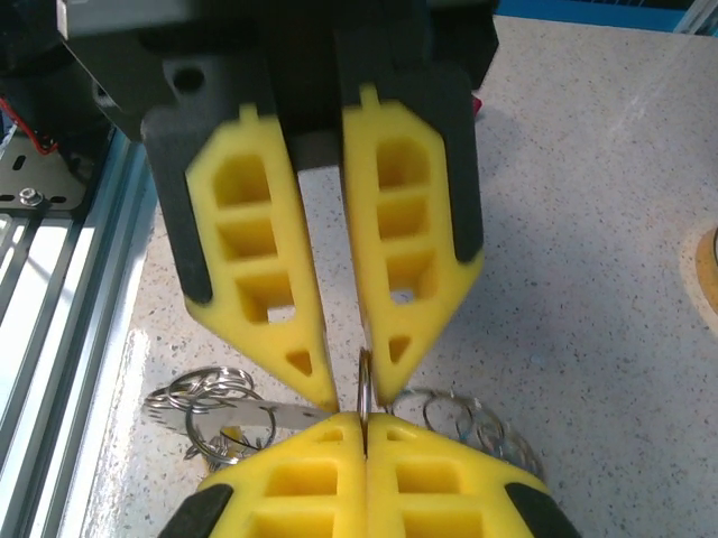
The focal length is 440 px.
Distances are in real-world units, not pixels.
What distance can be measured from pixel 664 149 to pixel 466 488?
0.519 meters

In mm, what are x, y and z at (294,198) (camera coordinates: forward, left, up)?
(90, 14, 15)

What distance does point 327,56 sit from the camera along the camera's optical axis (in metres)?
0.099

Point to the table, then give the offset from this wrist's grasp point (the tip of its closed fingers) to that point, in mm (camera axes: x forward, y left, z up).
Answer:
(582, 224), offset (293, -195, 78)

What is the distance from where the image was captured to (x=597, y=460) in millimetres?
281

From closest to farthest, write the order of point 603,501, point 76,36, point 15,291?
point 76,36 → point 603,501 → point 15,291

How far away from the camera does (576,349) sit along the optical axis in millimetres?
322

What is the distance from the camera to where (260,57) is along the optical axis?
9.1cm

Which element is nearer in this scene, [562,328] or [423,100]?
[423,100]

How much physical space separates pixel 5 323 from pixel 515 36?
1.928 ft

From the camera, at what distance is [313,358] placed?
9.2 centimetres

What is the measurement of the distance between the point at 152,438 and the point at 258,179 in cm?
22.5

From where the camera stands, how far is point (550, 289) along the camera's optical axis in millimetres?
346

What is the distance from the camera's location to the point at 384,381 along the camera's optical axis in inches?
3.71

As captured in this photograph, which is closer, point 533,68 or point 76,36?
point 76,36

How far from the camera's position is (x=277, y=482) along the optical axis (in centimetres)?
6.9

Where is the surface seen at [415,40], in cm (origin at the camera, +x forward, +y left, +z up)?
(8.9, -1.1, 4.8)

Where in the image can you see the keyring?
(362,379)

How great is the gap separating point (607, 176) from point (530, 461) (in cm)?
29.2
